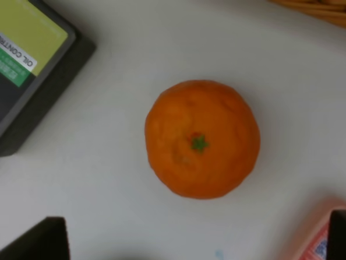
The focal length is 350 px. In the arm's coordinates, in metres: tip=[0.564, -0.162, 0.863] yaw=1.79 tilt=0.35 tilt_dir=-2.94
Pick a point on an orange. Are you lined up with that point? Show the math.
Orange: at (202, 139)
Spot straight below the gripper: (193, 191)
Offset right in the picture ≈ 0.004 m
Offset up in the picture ≈ 0.029 m
Picture right, in the arm's axes = (cos(yaw), sin(yaw)) = (cos(1.79), sin(1.79)) = (-0.217, 0.976)
Picture up, in the arm's axes = (-sin(yaw), cos(yaw)) = (-0.976, -0.217)
Move = offset right × picture right + offset up × picture up = 0.004 × (-0.217, 0.976) + 0.029 × (-0.976, -0.217) = (-0.029, -0.002) m
Goal = tip + move = (0.564, -0.162) + (-0.029, -0.002) = (0.535, -0.164) m
Distance to move = √((-0.029)² + (-0.002)²) = 0.029 m
Lined up (within 0.02 m)? 0.029 ≥ 0.02, so no
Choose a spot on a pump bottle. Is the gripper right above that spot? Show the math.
Pump bottle: at (29, 64)
Spot straight below the gripper: (193, 191)
Offset right in the picture ≈ -0.097 m
Offset up in the picture ≈ 0.073 m
Picture right, in the arm's axes = (cos(yaw), sin(yaw)) = (cos(1.79), sin(1.79)) = (-0.217, 0.976)
Picture up, in the arm's axes = (-sin(yaw), cos(yaw)) = (-0.976, -0.217)
Move = offset right × picture right + offset up × picture up = -0.097 × (-0.217, 0.976) + 0.073 × (-0.976, -0.217) = (-0.050, -0.111) m
Goal = tip + move = (0.564, -0.162) + (-0.050, -0.111) = (0.514, -0.273) m
Distance to move = √((-0.050)² + (-0.111)²) = 0.122 m
Lined up (within 0.02 m)? 0.122 ≥ 0.02, so no
